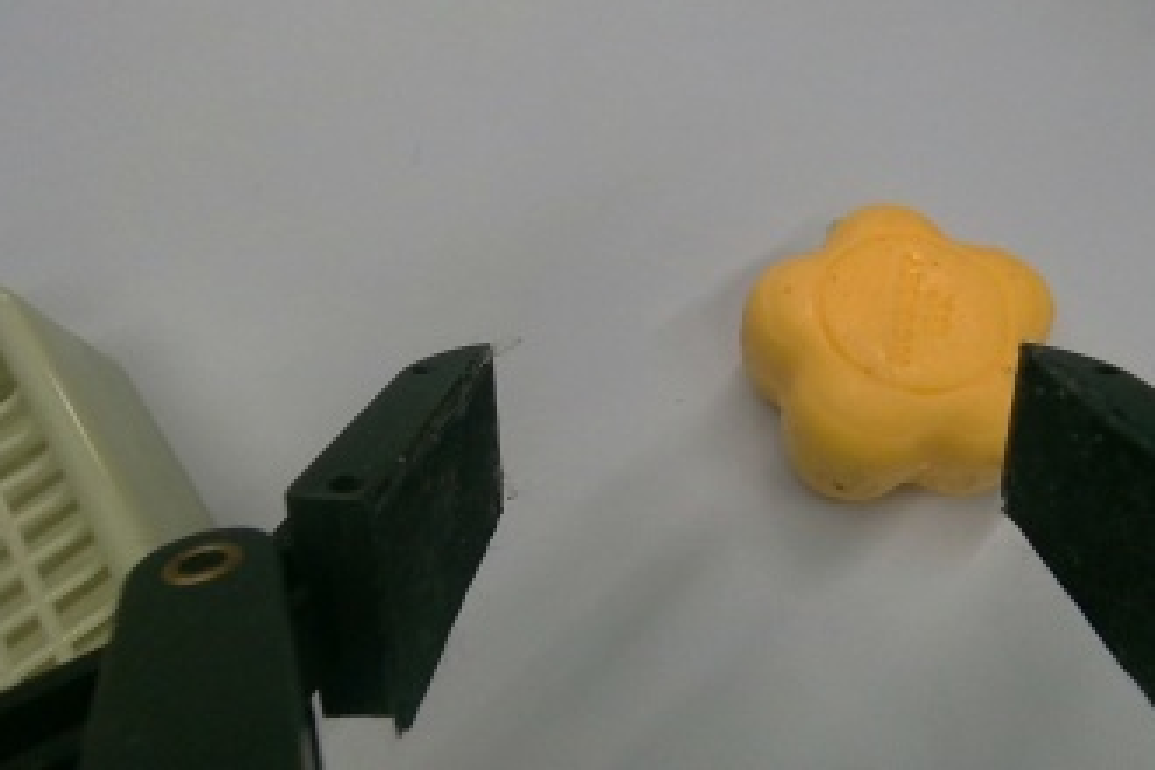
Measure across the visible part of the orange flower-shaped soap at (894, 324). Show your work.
True span ≈ 6.2 cm
Opposite edges: (837, 494), (929, 223)
Span in the image = sqrt((929 - 837)^2 + (494 - 223)^2) = 286 px
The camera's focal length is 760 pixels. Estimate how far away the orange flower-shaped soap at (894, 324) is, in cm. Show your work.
Distance from the camera = focal length * true span / span in the image = 760 * 6.2 / 286 = 16.5 cm
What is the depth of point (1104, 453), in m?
0.081
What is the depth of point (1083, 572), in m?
0.085
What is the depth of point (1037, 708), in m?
0.145
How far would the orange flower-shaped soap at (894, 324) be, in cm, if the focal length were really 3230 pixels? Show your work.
Distance from the camera = focal length * true span / span in the image = 3230 * 6.2 / 286 = 70.0 cm
